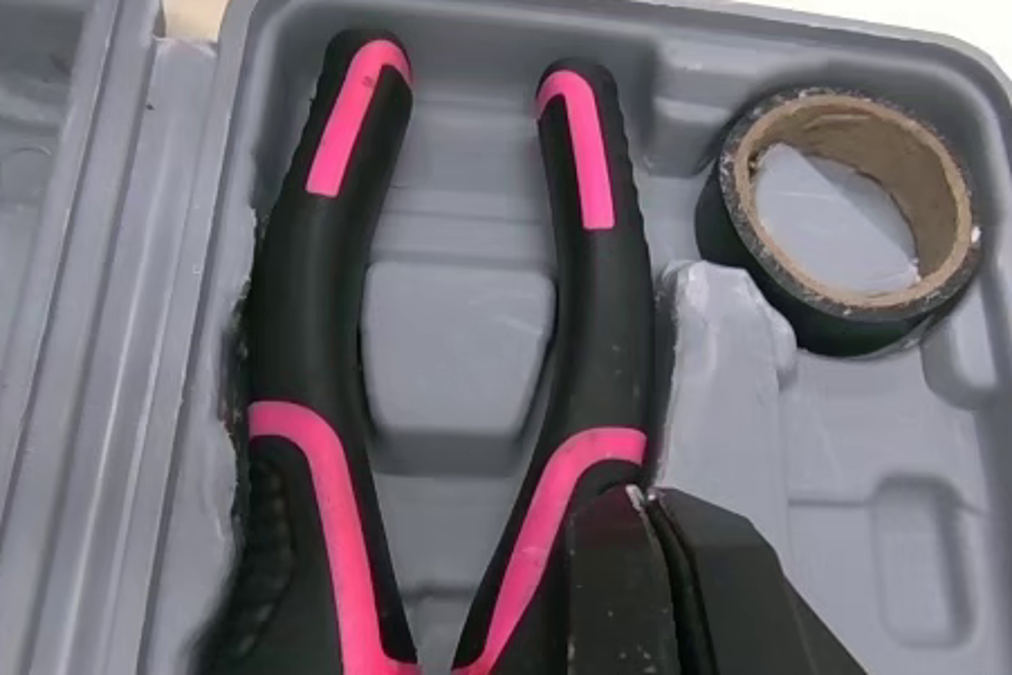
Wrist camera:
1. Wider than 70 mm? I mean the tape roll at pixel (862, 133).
no
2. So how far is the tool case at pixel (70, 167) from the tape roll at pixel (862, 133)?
11.1 cm
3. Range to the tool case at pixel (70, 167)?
10.4 cm
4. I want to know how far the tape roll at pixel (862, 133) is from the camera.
13.6 cm
